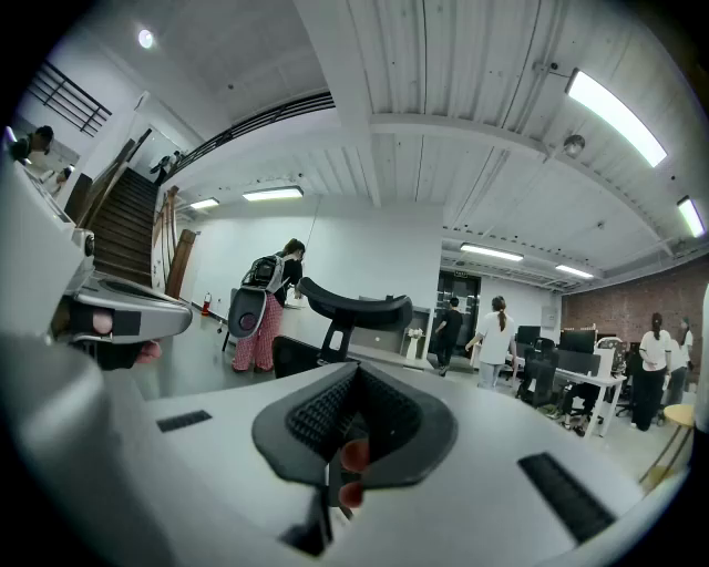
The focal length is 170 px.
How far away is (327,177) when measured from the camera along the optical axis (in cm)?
220.4

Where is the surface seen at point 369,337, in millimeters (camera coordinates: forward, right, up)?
(2004, 151, -676)

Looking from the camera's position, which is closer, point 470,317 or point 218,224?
point 218,224

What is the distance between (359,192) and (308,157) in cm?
90.6

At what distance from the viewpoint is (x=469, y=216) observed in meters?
2.291

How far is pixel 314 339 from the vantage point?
6.828 ft

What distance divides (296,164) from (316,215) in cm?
82.9

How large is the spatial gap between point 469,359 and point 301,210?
18.251 feet

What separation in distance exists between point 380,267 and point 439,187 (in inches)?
53.00

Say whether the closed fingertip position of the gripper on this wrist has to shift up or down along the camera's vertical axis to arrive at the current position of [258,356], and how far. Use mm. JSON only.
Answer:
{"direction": "down", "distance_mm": 658}

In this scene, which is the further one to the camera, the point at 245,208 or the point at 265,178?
the point at 245,208

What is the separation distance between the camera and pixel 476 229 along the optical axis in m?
2.550

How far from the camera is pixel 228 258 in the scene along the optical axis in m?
2.810

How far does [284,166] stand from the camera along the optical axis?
203.7 centimetres

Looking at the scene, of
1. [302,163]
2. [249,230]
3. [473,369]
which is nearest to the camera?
[302,163]

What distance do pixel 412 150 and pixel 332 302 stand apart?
77.56 inches

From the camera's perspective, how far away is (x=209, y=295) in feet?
8.977

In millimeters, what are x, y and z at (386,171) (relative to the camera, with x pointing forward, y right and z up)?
(1887, 367, 1419)

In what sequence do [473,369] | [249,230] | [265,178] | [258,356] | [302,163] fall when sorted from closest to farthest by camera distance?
[258,356]
[302,163]
[265,178]
[249,230]
[473,369]

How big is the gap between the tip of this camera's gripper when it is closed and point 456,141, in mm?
2095

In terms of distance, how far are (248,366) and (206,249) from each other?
10.725 ft

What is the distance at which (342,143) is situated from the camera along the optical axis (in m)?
1.328

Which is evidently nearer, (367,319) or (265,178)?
(367,319)

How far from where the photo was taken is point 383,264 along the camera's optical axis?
2.167 meters

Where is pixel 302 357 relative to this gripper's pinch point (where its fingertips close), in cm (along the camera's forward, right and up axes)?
(34.7, -15.1, -16.5)

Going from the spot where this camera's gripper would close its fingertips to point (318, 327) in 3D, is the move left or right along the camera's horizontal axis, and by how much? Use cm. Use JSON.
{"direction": "left", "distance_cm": 49.3}

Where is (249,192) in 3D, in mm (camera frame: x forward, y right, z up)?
(2183, -1687, 1423)
